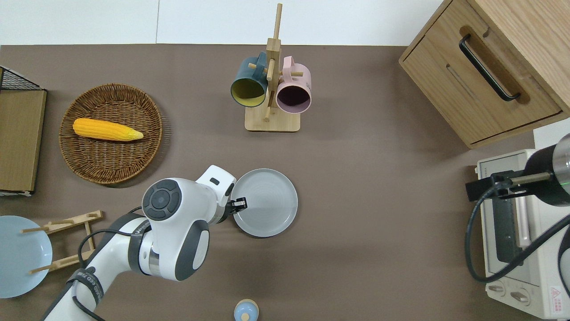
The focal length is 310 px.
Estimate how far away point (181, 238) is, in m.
0.52
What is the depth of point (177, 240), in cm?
51.3
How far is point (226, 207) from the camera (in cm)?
69.4
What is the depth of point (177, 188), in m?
0.51
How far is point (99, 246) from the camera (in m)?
0.53
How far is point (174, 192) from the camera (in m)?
0.51
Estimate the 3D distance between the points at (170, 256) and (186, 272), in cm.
4.2
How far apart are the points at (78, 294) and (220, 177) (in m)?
0.30
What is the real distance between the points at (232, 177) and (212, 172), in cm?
4.5
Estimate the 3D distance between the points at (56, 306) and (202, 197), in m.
0.25
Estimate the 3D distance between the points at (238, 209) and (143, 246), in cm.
28.1
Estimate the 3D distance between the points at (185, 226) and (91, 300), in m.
0.17
